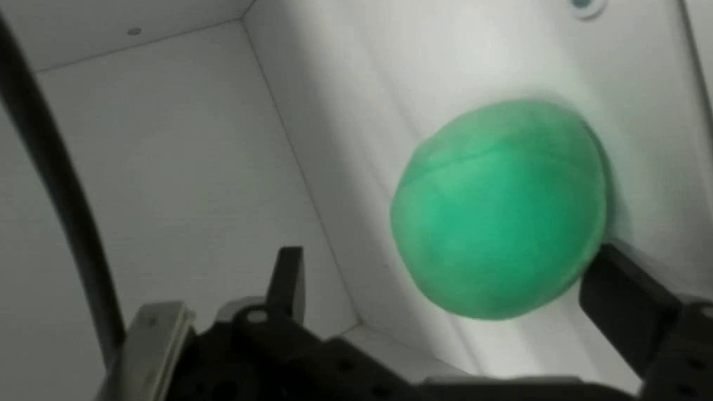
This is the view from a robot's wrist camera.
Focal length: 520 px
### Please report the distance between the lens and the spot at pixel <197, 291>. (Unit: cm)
About 34.1 centimeters.

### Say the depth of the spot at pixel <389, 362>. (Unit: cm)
Roughly 31.6 centimeters from the viewpoint.

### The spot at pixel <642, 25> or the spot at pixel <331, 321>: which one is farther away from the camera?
I think the spot at pixel <331, 321>.

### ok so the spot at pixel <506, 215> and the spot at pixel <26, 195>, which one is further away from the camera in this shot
Probably the spot at pixel <26, 195>.

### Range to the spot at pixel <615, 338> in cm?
Looks like 14.1 centimeters.

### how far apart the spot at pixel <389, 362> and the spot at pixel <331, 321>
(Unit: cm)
Around 7.5 centimeters.

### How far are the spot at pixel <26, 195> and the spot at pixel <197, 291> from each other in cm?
Roughly 11.6 centimeters in a straight line.

